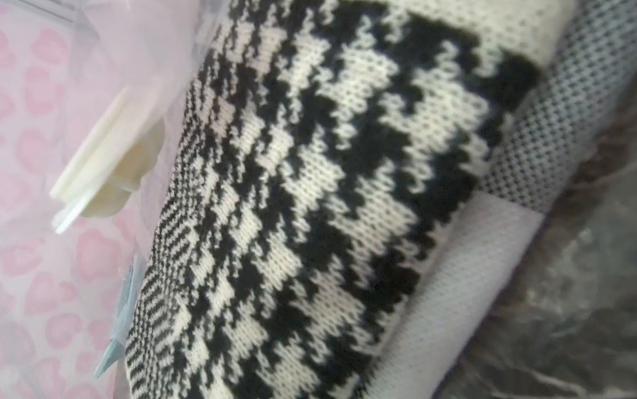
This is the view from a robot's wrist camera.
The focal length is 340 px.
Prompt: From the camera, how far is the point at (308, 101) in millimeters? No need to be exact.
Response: 110

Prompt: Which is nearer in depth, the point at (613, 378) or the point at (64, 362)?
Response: point at (613, 378)

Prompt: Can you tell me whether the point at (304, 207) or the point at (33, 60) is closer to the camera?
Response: point at (304, 207)

